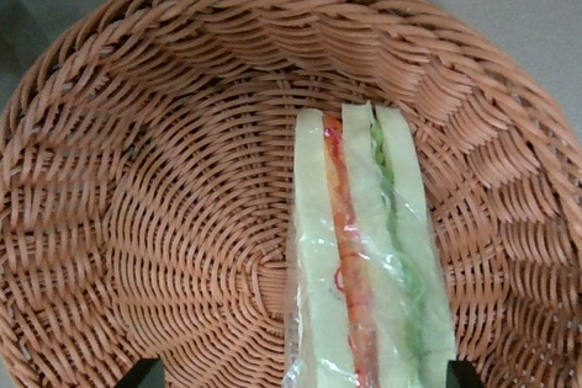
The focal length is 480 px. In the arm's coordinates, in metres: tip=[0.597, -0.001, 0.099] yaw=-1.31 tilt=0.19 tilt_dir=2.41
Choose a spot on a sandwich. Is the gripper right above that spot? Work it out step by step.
Sandwich: pixel (374, 318)
Going straight down, the gripper lands at: (309, 366)
Gap right in the image ≈ 0.021 m
Gap up in the image ≈ 0.017 m
Image right, in the arm's axes = (cos(yaw), sin(yaw)) = (cos(-1.31), sin(-1.31)) = (0.258, -0.966)
Image up, in the arm's axes = (-sin(yaw), cos(yaw)) = (0.966, 0.258)
Move = gap right × image right + gap up × image up = 0.021 × (0.258, -0.966) + 0.017 × (0.966, 0.258) = (0.022, -0.016) m
Target = tip + move = (0.597, -0.001) + (0.022, -0.016) = (0.619, -0.017) m
Distance to move = √(0.022² + (-0.016)²) = 0.027 m
Lined up (within 0.02 m)? 0.027 ≥ 0.02, so no
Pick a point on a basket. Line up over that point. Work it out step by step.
Basket: pixel (133, 157)
Going straight down, the gripper lands at: (309, 366)
Gap right in the image ≈ -0.112 m
Gap up in the image ≈ 0.058 m
Image right, in the arm's axes = (cos(yaw), sin(yaw)) = (cos(-1.31), sin(-1.31)) = (0.258, -0.966)
Image up, in the arm's axes = (-sin(yaw), cos(yaw)) = (0.966, 0.258)
Move = gap right × image right + gap up × image up = -0.112 × (0.258, -0.966) + 0.058 × (0.966, 0.258) = (0.027, 0.123) m
Target = tip + move = (0.597, -0.001) + (0.027, 0.123) = (0.624, 0.122) m
Distance to move = √(0.027² + 0.123²) = 0.126 m
Lined up before the move (within 0.02 m)? 0.126 ≥ 0.02, so no
